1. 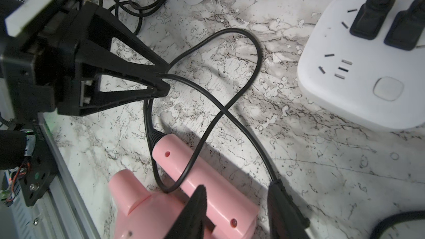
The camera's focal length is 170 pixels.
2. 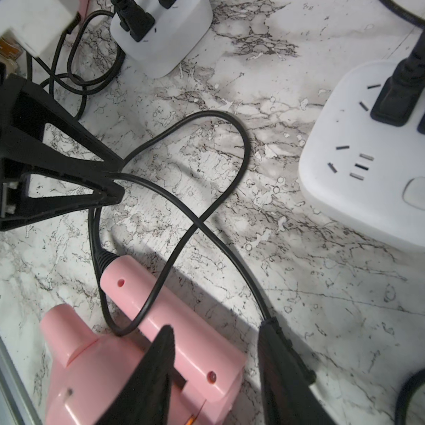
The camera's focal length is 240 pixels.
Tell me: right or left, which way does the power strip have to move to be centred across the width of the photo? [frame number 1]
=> Left.
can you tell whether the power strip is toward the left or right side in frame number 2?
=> Right.
